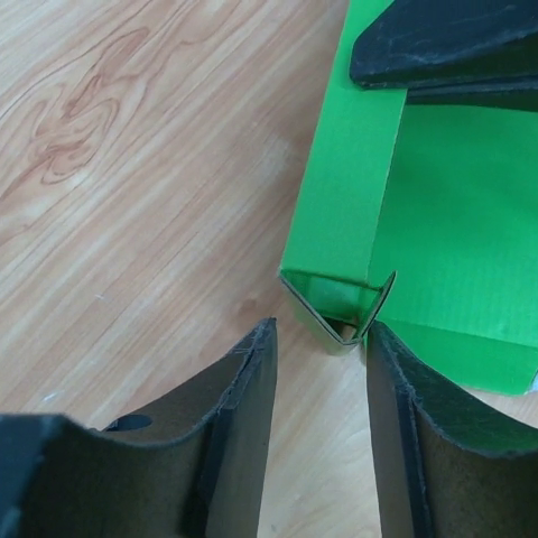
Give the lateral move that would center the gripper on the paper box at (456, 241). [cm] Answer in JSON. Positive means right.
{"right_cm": 5.7}
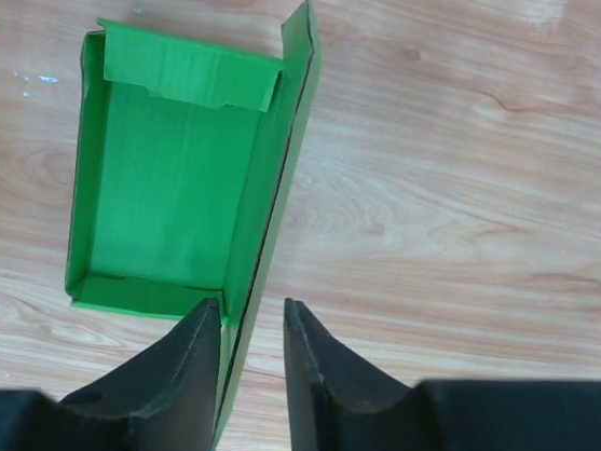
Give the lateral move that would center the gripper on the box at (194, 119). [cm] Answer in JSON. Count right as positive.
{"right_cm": -2.3}
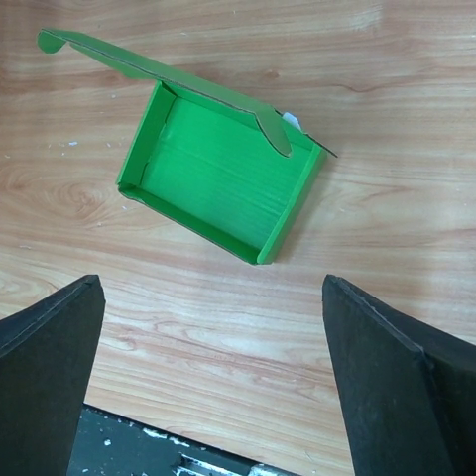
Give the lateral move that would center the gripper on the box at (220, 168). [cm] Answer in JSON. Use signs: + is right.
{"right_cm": 1.1}
